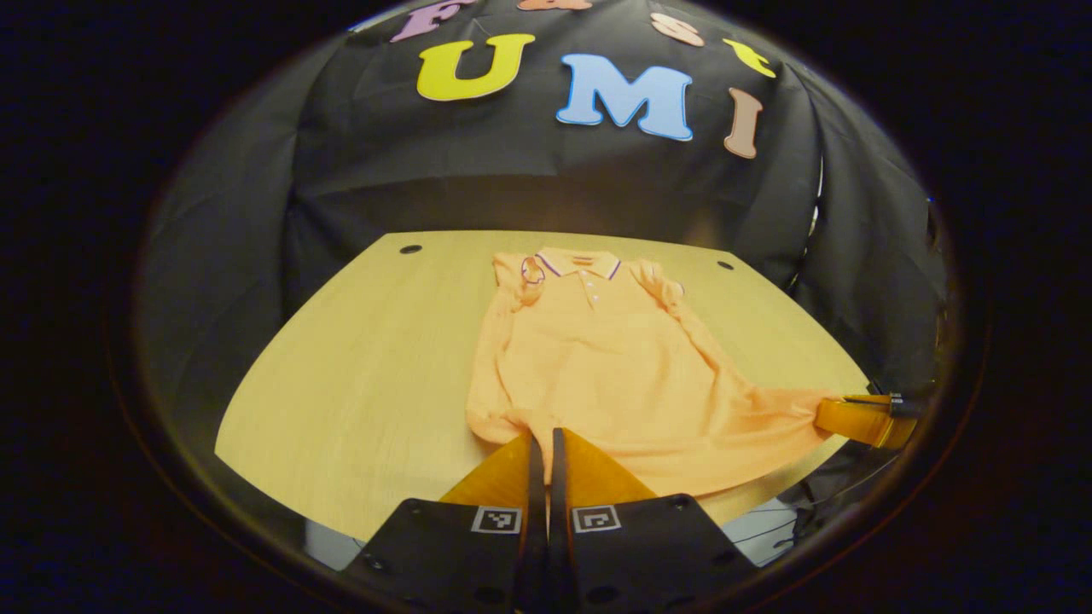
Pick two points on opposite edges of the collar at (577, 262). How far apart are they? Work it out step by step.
Real size: about 17.3 cm
Edge pixels: (541, 260), (619, 266)
Size in pixels = sqrt((619 - 541)^2 + (266 - 260)^2) = 78 px
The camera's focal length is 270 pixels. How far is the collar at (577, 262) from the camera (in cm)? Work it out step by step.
Distance from the camera = focal length * real size / size in pixels = 270 * 17.3 / 78 = 59.9 cm
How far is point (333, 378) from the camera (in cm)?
27.1
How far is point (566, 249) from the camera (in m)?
0.669
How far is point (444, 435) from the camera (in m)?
0.238
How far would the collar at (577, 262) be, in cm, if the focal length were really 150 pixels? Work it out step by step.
Distance from the camera = focal length * real size / size in pixels = 150 * 17.3 / 78 = 33.3 cm
